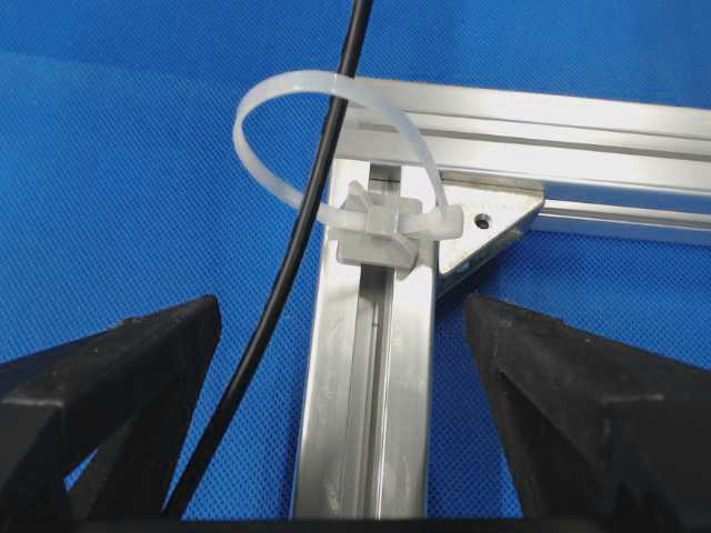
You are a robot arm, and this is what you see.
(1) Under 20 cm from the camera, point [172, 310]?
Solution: Yep
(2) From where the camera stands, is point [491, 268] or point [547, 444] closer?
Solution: Point [547, 444]
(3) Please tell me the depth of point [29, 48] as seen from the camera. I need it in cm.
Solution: 23.1 cm
